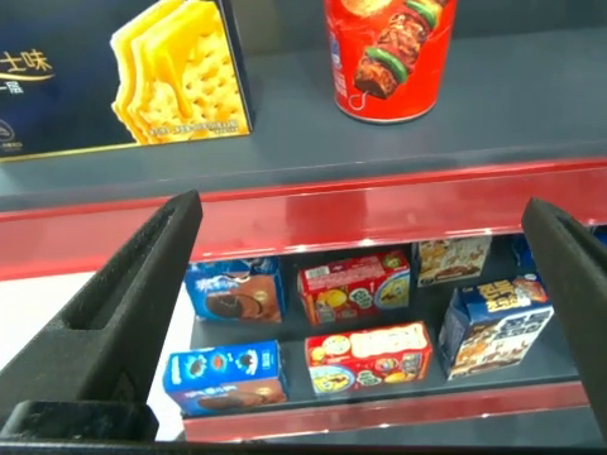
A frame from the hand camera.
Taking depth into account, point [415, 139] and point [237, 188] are 11 centimeters apart.
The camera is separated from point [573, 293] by 9 centimeters.
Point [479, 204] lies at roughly 23 centimeters from the camera.
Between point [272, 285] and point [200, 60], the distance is 36 centimeters.
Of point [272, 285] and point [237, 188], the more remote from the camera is point [272, 285].
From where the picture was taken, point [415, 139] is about 24 centimeters away.
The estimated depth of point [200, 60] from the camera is 23 centimeters.
